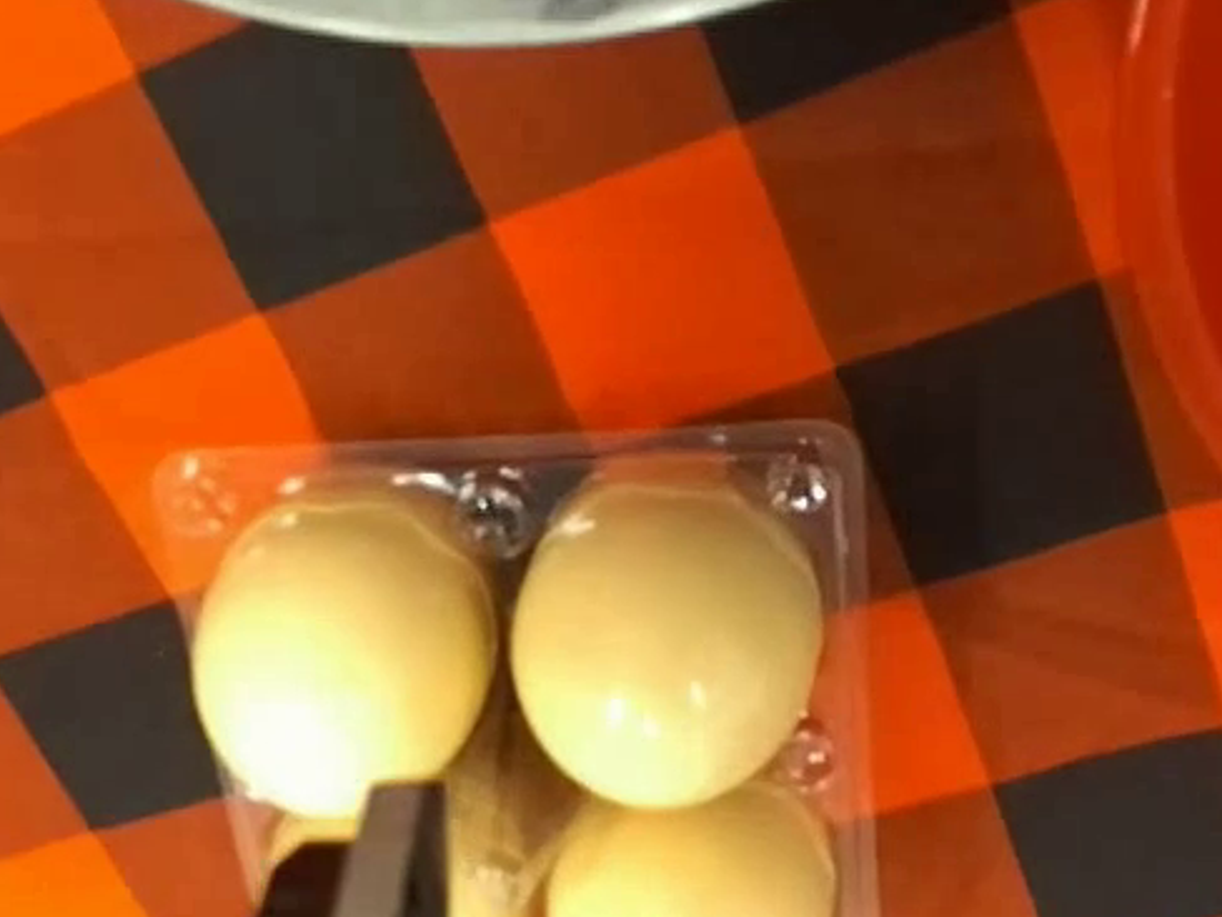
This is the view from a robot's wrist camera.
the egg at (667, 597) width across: 43 millimeters
